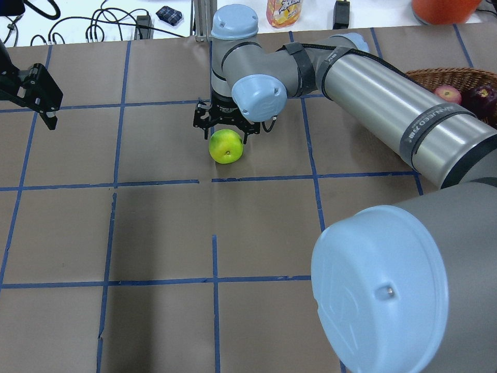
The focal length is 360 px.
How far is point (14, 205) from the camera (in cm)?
88.3
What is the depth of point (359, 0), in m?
1.211
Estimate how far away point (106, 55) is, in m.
1.074
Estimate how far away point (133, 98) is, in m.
0.997
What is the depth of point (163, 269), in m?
0.798
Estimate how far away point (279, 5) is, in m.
1.111
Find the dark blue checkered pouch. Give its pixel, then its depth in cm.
(170, 16), 120.7 cm
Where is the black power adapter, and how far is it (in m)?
(341, 8), 1.174 m
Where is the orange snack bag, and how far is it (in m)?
(280, 13), 1.147 m
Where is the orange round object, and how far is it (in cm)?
(437, 12), 109.7 cm
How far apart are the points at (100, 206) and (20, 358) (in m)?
0.353
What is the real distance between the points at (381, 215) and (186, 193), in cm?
63.5
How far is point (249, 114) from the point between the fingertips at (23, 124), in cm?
33.6
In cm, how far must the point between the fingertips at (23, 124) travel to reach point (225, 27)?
34.1
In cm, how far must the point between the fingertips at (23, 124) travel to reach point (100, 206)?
37.4
